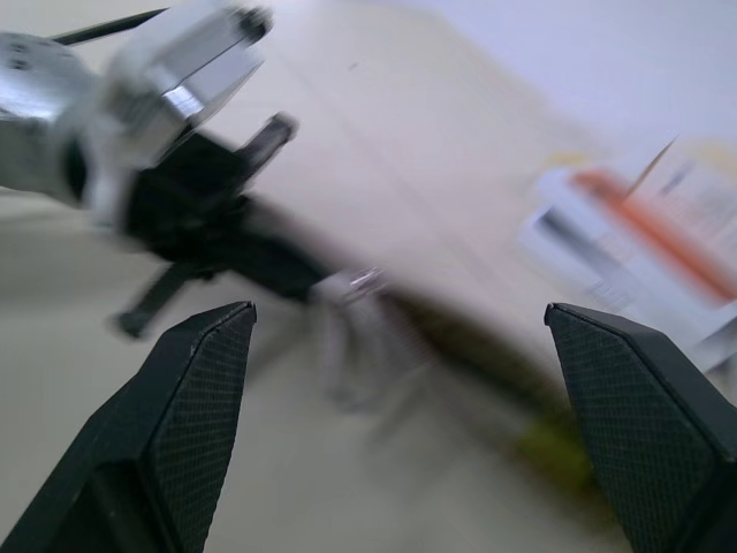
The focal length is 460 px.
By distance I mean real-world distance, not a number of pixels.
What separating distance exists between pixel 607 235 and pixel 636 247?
2.3cm

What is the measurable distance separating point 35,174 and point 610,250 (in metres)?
0.38

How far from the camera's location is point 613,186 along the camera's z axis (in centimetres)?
39.6

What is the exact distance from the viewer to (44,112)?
17.8 cm

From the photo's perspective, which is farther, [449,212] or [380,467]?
[449,212]

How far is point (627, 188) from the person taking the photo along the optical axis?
40.0 cm

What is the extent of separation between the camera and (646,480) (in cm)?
6.6

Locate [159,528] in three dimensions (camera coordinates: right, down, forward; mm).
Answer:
(-27, 34, 61)

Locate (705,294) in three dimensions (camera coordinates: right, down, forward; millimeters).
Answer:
(248, 13, 325)

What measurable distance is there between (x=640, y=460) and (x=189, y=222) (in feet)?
0.55

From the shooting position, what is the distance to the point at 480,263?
35.9cm

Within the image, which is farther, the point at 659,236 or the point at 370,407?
the point at 659,236

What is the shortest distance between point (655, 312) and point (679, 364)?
337 millimetres

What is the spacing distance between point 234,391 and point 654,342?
75 millimetres

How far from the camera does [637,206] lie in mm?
379

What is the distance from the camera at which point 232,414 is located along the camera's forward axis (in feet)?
0.29

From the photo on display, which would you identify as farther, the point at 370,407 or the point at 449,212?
the point at 449,212

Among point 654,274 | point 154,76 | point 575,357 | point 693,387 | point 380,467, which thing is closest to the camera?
point 693,387

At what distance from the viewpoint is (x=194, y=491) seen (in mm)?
67

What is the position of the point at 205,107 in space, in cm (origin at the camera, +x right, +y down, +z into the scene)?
(-5.0, -5.3, 14.3)

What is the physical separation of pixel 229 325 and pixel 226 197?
0.385ft

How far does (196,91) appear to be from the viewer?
0.458 ft

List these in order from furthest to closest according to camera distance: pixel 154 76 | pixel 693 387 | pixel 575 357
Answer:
pixel 154 76, pixel 575 357, pixel 693 387
